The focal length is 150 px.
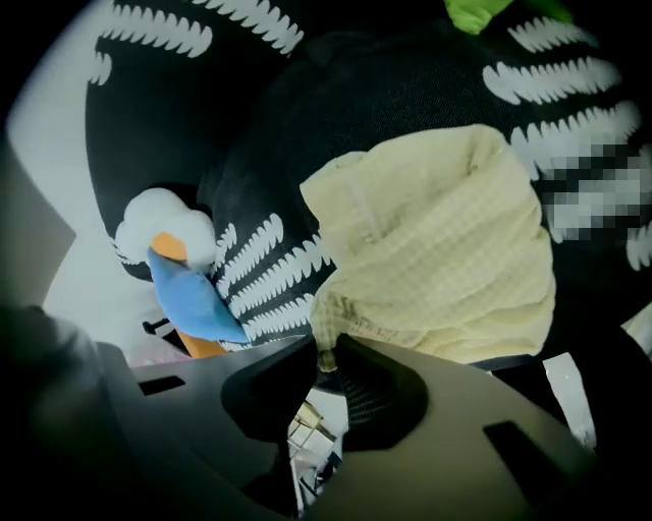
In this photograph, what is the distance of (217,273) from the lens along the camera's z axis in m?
0.330

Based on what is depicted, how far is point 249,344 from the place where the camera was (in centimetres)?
39.8

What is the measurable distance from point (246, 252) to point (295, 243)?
0.392 ft

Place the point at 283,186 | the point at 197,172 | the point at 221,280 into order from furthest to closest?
the point at 221,280 > the point at 197,172 > the point at 283,186

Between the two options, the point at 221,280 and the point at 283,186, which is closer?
the point at 283,186

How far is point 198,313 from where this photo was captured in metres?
0.294

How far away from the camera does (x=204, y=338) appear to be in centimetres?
32.6

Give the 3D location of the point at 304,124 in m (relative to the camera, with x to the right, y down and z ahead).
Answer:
(-0.028, -0.165, 0.152)

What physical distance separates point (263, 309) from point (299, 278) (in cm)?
12.8

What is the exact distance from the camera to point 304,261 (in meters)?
0.215

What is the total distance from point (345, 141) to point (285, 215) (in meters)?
0.122

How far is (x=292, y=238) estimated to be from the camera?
0.215 metres

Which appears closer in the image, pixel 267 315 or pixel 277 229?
pixel 277 229

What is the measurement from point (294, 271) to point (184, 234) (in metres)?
0.279

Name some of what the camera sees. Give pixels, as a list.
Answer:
- pale yellow checked cloth shorts (448,239)

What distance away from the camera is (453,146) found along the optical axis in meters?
0.103

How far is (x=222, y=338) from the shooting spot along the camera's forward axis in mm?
342

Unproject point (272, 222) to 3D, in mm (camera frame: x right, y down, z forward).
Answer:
(-83, -56, 223)
